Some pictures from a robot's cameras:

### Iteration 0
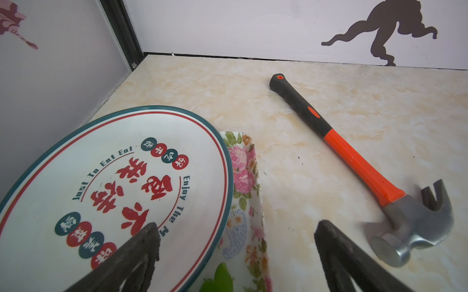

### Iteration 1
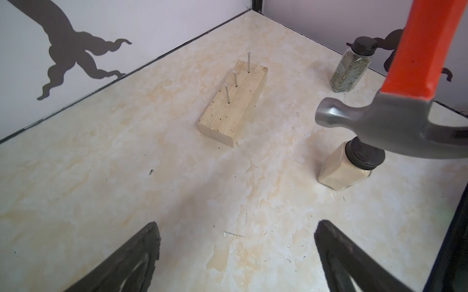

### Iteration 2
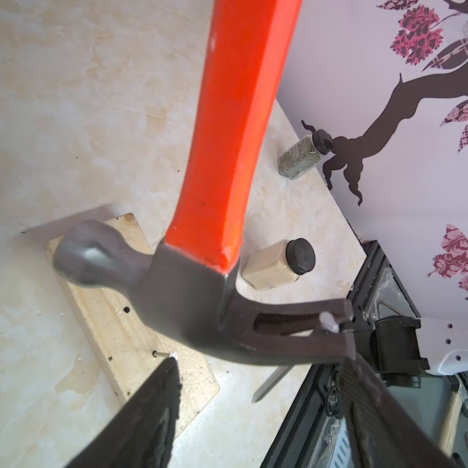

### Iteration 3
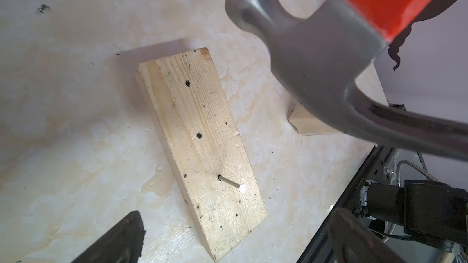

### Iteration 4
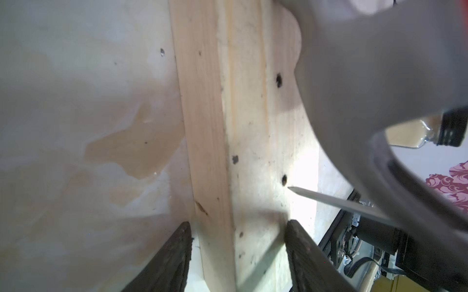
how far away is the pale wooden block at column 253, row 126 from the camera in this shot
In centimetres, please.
6.8

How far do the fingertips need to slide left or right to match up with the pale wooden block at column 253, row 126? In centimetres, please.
right: 0.7

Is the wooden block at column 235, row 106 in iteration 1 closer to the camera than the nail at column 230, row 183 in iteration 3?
no

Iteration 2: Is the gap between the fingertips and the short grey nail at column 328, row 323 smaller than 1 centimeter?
no

